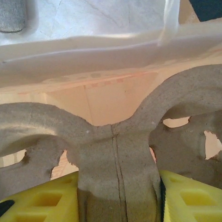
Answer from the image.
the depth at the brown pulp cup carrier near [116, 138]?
It's roughly 3.0 in from the lens.
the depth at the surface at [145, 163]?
It's roughly 2.9 in from the lens.
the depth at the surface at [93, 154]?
It's roughly 3.0 in from the lens.
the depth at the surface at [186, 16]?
It's roughly 12.9 in from the lens.
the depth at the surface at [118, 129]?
It's roughly 3.0 in from the lens.
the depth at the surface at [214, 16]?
It's roughly 11.9 in from the lens.
